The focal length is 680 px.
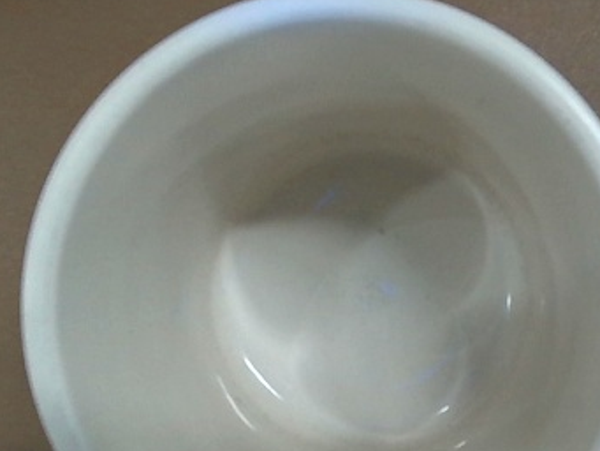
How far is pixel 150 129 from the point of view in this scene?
0.406 ft

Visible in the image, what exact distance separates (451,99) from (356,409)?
0.084 meters

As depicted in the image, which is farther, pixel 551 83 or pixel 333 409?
pixel 333 409

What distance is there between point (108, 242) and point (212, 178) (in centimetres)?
3.5

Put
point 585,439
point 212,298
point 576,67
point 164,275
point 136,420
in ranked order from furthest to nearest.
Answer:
point 576,67 → point 212,298 → point 164,275 → point 136,420 → point 585,439

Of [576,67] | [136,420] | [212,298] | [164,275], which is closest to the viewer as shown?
[136,420]

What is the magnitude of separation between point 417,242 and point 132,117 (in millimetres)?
86

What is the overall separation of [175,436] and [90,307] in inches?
1.20

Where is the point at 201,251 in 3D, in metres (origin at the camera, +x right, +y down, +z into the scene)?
(-0.023, 0.006, 0.168)

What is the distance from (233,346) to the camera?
0.174 m

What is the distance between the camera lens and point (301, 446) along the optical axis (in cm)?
16.6

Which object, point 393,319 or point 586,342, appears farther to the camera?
point 393,319

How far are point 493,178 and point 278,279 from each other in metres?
0.061

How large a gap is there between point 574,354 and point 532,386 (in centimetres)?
2.2

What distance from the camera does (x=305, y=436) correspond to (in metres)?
0.170

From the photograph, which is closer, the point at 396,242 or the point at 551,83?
the point at 551,83

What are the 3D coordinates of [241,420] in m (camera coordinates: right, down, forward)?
(-0.014, 0.048, 0.167)

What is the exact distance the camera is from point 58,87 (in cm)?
21.6

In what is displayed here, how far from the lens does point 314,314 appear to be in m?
0.177

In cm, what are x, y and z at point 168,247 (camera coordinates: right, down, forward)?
(-2.8, 0.5, 15.1)

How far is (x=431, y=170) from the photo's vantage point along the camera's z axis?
173 millimetres

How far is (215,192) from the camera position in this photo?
163mm

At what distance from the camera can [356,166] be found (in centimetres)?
17.6
